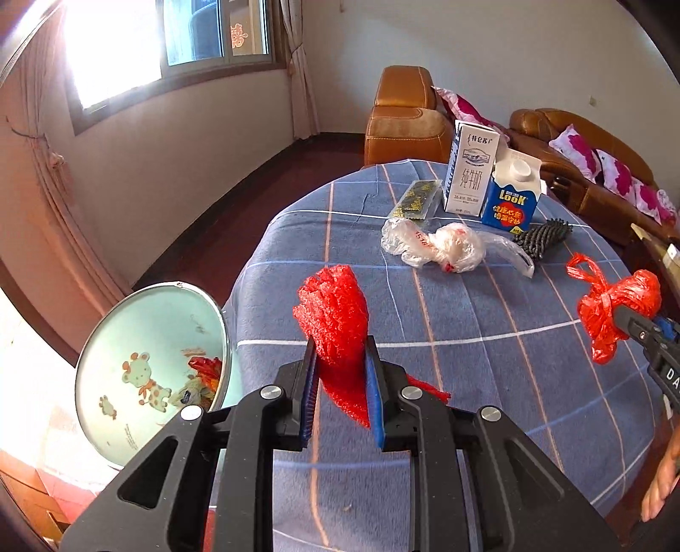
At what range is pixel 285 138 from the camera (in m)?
2.053

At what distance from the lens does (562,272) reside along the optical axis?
25.0cm

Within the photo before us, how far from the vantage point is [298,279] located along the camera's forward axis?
0.246 meters

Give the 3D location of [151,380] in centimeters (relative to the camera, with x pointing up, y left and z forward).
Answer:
(-15.3, 28.4, 29.8)

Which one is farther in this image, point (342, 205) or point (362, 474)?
point (342, 205)

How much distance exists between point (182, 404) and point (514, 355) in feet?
1.370

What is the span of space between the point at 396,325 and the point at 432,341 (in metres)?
0.033

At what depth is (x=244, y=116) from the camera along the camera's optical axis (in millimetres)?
1453

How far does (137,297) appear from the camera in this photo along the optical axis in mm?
253

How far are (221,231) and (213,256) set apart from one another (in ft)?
0.741

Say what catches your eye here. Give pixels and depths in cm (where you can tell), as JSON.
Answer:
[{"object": "black foam mesh sleeve", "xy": [542, 235]}, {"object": "flat black-and-gold wrapper", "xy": [416, 200], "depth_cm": 32.7}, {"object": "crumpled clear plastic bag", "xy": [446, 248]}, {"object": "tall white milk carton", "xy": [469, 174], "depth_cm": 29.5}, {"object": "crumpled red foam mesh sleeve", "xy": [332, 314]}, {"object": "blue plaid tablecloth", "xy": [467, 361], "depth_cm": 18.7}]

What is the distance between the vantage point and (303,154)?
223.4 centimetres

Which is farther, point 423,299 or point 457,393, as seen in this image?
point 423,299

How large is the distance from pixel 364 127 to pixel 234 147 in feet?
4.451

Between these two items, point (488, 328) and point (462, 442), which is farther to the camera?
point (488, 328)

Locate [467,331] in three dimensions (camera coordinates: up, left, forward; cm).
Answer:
(-4.6, -11.1, 20.7)

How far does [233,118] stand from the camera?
1354 millimetres

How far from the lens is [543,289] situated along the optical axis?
0.769 feet
